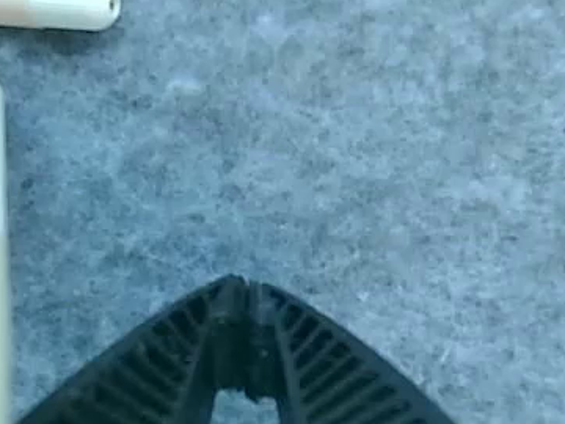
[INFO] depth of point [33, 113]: 0.142 meters
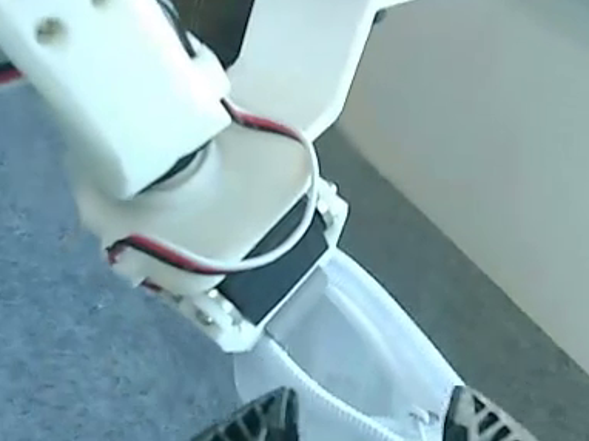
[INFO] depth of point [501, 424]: 0.109 meters
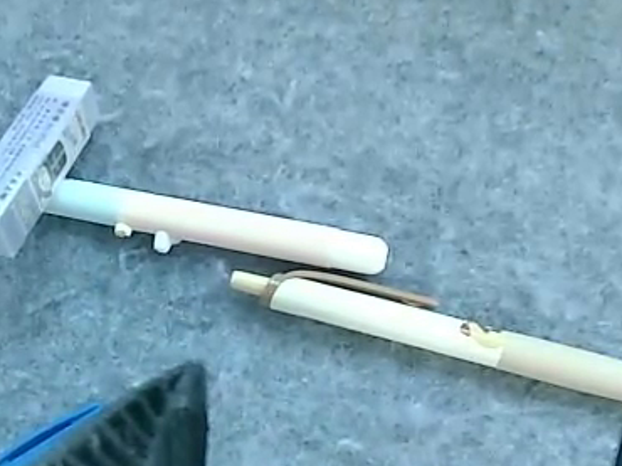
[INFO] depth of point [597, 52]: 0.240 meters
